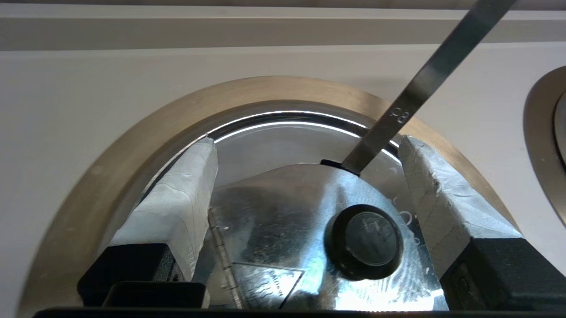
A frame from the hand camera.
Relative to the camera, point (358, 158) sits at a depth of 20 cm.
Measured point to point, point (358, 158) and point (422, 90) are 6 cm apart.
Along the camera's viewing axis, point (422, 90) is 17 cm out.
